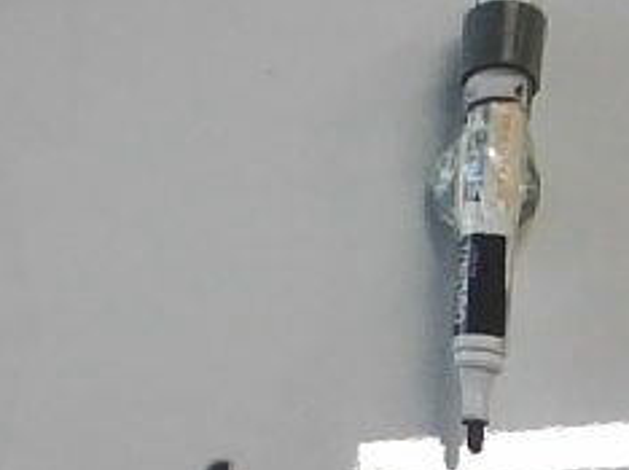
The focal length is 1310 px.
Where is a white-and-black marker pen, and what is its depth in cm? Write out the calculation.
Pixel: (487, 175)
Opposite edges: (440, 208), (531, 212)
Apparent size = sqrt((531 - 440)^2 + (212 - 208)^2) = 91 px
Real size: about 2.6 cm
Distance from the camera = focal length * real size / apparent size = 1310 * 2.6 / 91 = 37.4 cm
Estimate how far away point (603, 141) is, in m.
0.381
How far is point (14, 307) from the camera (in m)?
0.385
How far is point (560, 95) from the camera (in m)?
0.385
